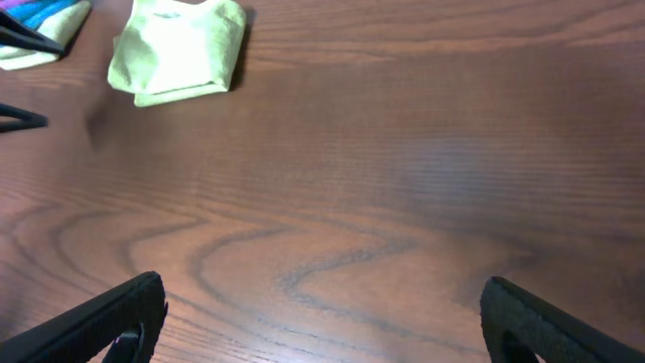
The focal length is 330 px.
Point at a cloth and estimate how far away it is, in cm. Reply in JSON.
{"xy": [177, 41], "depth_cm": 37.3}
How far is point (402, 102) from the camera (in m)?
0.30
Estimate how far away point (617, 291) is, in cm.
20.2
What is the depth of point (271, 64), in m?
0.37
